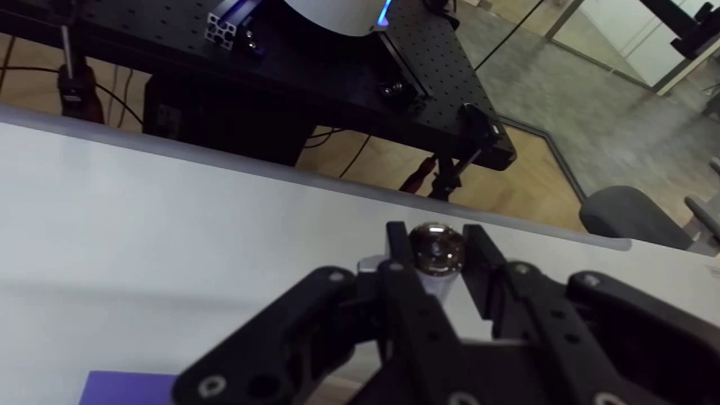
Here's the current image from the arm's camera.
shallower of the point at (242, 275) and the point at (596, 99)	the point at (242, 275)
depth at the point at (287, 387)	8.4cm
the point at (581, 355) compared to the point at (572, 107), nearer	the point at (581, 355)
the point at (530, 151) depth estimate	247.8cm
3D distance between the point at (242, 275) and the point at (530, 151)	241.8cm
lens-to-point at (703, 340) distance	9.5cm
